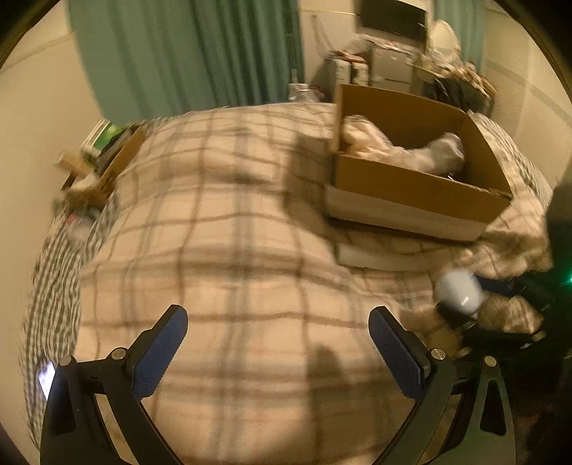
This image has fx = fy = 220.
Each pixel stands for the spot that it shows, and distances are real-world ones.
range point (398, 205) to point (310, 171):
13.2 cm
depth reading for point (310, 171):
28.2 cm
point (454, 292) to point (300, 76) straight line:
230.4 cm
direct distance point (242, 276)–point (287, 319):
4.8 cm
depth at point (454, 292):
13.9 cm
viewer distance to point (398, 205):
19.2 cm
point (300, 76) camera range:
169.1 cm
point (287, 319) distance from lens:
14.2 cm
